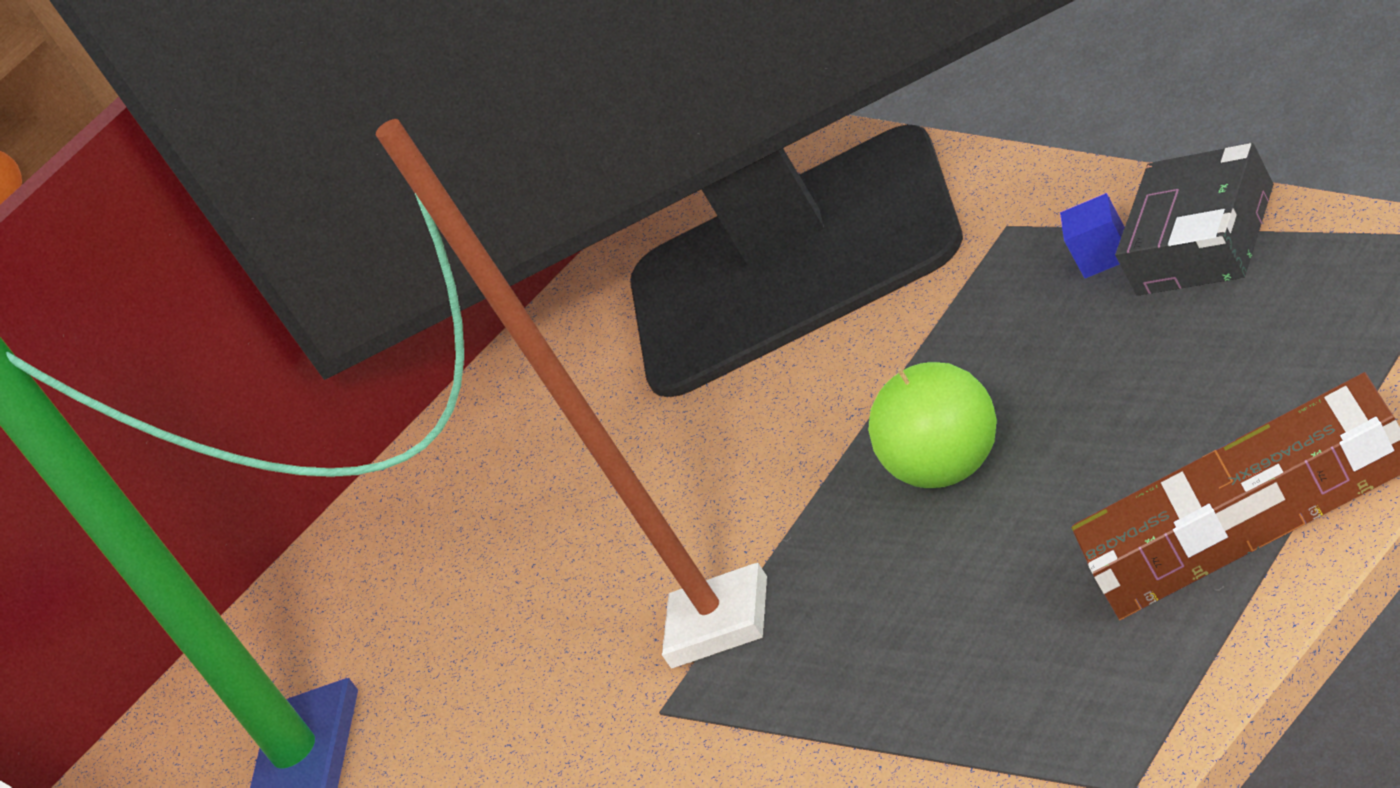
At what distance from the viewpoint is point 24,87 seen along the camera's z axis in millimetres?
3621

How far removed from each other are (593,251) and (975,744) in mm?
664

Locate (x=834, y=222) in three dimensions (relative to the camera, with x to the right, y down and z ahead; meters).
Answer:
(0.086, -0.110, 2.084)

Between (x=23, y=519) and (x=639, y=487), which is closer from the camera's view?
(x=639, y=487)

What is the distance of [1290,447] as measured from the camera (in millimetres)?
1657

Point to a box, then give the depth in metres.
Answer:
(1195,220), 1.850 metres

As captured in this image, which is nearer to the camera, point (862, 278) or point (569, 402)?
point (569, 402)

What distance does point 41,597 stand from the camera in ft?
6.630

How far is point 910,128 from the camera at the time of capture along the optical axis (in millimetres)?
2126

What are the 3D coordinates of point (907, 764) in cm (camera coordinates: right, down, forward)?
(10.7, 19.1, 167.7)

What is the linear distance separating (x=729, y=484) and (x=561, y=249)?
21.7cm

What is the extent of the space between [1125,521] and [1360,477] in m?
0.121

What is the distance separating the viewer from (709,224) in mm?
2157

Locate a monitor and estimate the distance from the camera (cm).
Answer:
[550, 152], 202.2 cm

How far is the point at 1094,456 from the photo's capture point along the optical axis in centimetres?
178.9

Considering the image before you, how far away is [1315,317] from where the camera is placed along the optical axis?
1.787 meters

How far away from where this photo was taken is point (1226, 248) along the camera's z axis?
72.17 inches

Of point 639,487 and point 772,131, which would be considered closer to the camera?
point 639,487

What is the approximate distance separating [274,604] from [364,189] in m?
0.276
